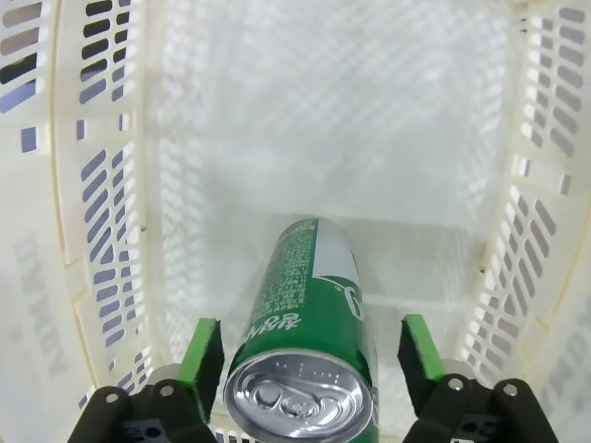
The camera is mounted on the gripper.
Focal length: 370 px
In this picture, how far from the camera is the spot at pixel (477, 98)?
It's roughly 19.3 centimeters from the lens.
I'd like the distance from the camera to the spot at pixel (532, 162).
Looks like 17.4 centimeters.
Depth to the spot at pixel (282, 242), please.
Close to 20.5 centimeters.
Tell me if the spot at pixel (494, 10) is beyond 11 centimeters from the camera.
Yes.
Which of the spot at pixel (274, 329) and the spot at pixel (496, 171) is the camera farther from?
The spot at pixel (496, 171), by depth.
